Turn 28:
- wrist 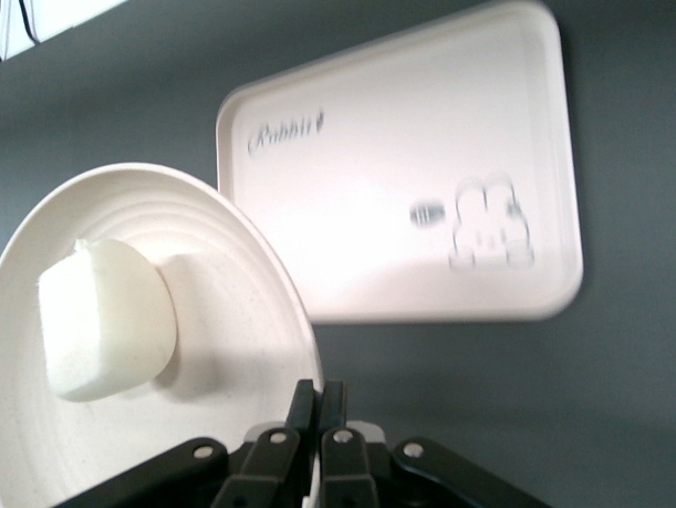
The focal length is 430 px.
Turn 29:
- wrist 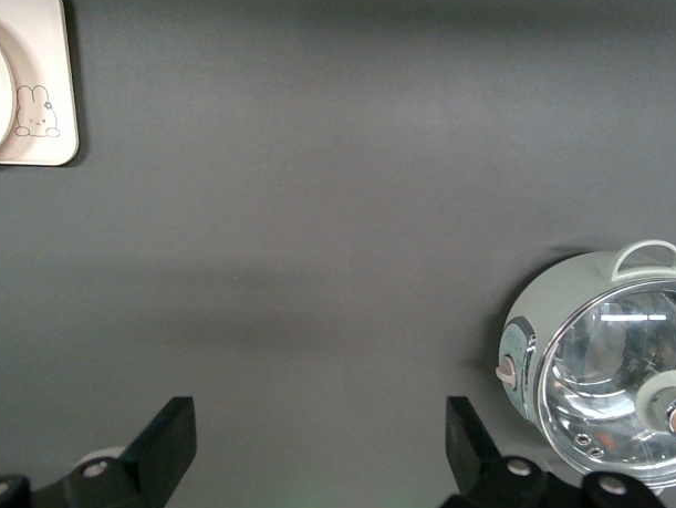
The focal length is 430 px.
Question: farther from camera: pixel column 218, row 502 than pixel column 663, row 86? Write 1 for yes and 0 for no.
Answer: 1

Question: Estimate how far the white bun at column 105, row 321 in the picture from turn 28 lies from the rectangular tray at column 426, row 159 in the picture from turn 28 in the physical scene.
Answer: ~25.1cm

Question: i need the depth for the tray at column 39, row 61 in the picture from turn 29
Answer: It's roughly 53.8cm from the lens.

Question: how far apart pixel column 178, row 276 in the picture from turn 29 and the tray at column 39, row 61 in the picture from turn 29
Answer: That's roughly 31.7cm.

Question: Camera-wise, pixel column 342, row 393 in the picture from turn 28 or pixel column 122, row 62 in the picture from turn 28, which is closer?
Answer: Going with pixel column 342, row 393 in the picture from turn 28.

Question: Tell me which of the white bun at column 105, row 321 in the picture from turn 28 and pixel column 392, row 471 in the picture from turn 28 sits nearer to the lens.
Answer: Should be pixel column 392, row 471 in the picture from turn 28.

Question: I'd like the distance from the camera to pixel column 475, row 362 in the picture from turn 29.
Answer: 58.8cm, roughly.

